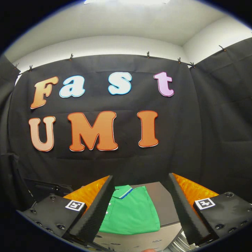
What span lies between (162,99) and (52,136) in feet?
3.314

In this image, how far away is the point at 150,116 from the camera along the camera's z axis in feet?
3.000

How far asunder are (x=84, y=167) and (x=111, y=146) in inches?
11.27

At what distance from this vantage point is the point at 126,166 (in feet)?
2.747

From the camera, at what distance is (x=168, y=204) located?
0.282 meters

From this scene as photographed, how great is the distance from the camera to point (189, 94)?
39.03 inches

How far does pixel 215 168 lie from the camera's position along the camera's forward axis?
0.713 metres

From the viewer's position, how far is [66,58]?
956 millimetres

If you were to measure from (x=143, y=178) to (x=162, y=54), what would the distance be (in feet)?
5.548

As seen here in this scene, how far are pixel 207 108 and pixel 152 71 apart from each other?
0.675 meters

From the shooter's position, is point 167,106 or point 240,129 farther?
point 167,106

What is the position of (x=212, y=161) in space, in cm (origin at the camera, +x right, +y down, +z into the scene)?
(75.6, 36.3, 75.5)

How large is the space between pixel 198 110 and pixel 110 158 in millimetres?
975

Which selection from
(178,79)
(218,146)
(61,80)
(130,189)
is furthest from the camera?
(178,79)

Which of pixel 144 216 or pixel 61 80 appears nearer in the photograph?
pixel 144 216

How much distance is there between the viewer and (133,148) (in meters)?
0.860

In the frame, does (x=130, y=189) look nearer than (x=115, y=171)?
Yes

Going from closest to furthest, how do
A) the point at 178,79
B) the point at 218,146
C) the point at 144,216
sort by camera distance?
1. the point at 144,216
2. the point at 218,146
3. the point at 178,79

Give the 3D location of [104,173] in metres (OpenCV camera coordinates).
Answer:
(-0.181, 0.419, 0.809)

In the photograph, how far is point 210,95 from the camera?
831 mm

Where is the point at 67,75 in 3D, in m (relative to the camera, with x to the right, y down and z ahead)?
(-0.582, -0.548, 0.896)

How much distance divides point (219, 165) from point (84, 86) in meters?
1.396

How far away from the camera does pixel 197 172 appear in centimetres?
88.6
